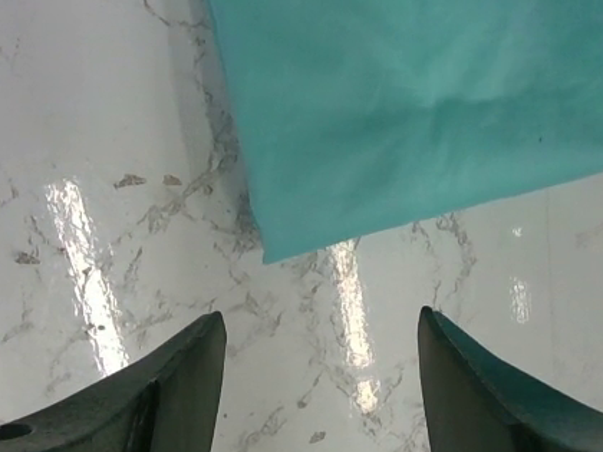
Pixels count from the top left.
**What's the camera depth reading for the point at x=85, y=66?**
10.7 in

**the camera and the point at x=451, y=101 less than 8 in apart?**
No

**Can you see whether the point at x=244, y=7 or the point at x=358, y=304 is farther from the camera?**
The point at x=358, y=304

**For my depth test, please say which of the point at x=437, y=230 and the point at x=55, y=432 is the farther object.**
The point at x=437, y=230

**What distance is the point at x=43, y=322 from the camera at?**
11.2 in

